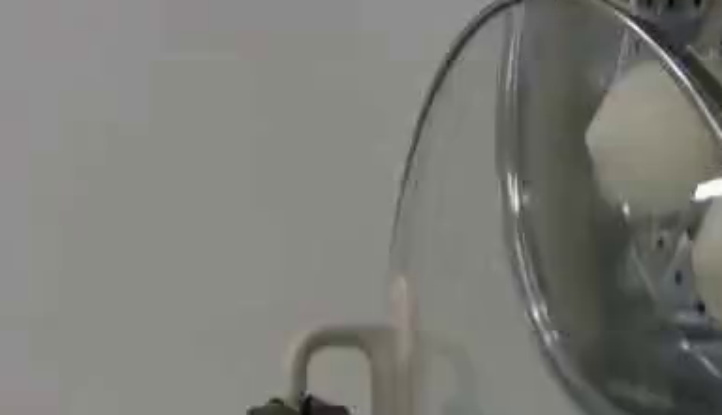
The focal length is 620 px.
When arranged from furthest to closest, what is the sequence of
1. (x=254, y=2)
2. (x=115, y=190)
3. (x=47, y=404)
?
(x=254, y=2) > (x=115, y=190) > (x=47, y=404)

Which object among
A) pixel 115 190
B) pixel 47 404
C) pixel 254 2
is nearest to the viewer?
pixel 47 404

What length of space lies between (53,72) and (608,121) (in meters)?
0.467

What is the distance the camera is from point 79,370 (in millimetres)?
483

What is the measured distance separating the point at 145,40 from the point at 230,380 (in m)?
0.319

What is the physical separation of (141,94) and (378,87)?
214 mm

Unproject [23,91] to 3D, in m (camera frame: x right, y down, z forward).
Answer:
(-0.310, -0.108, 0.539)

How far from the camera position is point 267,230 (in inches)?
20.89

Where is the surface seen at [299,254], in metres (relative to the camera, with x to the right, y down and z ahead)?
(-0.053, 0.040, 0.528)

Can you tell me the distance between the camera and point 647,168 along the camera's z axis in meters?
0.305

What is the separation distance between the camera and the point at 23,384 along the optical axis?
1.557 feet

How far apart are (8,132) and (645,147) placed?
50.0cm

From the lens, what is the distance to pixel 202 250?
52.0 centimetres

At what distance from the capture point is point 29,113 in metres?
0.534

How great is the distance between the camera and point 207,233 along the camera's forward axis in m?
0.524

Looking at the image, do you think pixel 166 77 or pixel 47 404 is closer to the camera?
pixel 47 404

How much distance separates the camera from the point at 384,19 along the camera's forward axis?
59.1cm

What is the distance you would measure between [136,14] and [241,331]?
31.2 centimetres

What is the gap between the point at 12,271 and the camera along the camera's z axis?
497mm

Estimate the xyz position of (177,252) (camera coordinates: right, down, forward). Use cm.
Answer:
(-15.8, 3.9, 51.7)

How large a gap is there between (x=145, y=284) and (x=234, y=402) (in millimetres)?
125

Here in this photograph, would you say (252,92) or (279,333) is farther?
(252,92)

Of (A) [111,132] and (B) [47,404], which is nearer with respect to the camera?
(B) [47,404]
